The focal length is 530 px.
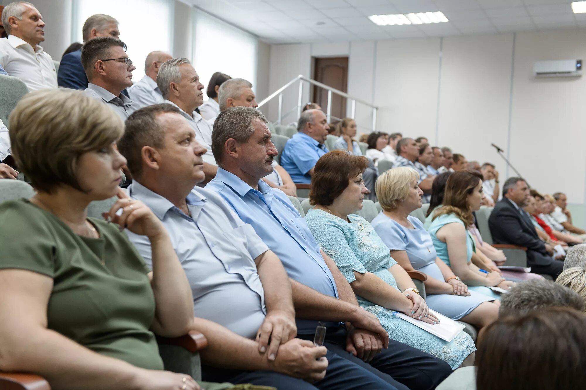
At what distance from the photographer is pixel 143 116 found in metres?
1.44

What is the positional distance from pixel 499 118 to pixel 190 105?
717 cm

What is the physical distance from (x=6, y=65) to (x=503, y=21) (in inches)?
282

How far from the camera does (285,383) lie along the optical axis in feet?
4.21

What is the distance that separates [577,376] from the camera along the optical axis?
729mm

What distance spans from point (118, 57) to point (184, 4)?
18.4 feet

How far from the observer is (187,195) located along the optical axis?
1.49 meters

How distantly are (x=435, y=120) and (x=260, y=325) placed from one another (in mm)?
8442

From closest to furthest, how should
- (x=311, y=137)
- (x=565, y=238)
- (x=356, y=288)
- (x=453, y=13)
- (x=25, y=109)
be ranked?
(x=25, y=109)
(x=356, y=288)
(x=311, y=137)
(x=565, y=238)
(x=453, y=13)

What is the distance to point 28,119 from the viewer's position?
3.19 ft

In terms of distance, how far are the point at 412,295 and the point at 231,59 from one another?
752 cm

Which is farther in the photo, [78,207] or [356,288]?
[356,288]

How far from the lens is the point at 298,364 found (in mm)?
1322

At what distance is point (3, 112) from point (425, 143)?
502cm

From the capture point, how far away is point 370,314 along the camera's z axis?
179cm

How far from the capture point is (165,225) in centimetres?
137

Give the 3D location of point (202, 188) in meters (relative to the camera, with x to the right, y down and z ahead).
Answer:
(-0.27, -0.02, 1.59)

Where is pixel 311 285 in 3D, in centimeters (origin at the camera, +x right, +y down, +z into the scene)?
(6, 30, 174)

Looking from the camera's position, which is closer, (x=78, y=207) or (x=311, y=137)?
(x=78, y=207)

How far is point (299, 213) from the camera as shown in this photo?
2.10 meters

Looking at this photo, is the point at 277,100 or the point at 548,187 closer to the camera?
the point at 548,187

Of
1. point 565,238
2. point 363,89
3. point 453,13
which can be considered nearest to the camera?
point 565,238

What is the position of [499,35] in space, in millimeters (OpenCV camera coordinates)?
(3425, -2648, 8758)
